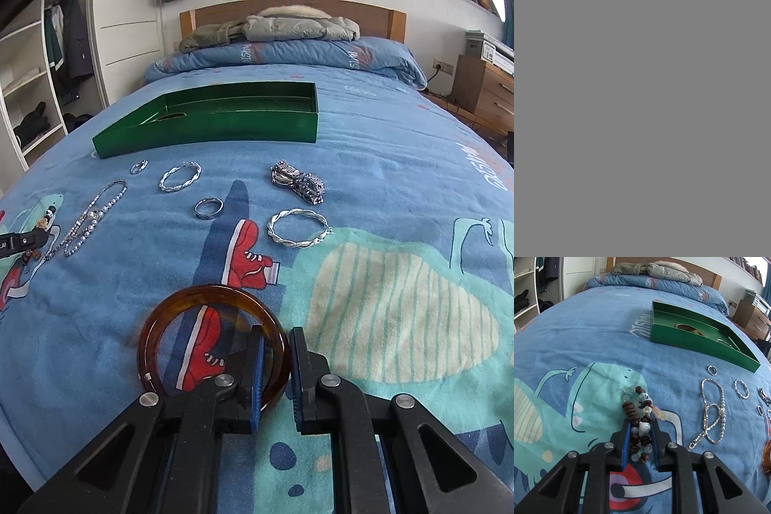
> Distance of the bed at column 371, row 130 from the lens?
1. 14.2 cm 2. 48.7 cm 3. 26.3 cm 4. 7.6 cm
3
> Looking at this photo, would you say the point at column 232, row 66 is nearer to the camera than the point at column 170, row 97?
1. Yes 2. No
2
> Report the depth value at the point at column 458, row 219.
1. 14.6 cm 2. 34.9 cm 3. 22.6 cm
1
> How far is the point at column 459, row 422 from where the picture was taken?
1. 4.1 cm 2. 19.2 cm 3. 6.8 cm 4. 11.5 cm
3
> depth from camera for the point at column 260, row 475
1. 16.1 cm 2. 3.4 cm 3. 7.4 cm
3
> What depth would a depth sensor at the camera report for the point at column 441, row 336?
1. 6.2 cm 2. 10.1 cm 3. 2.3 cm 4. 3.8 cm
2
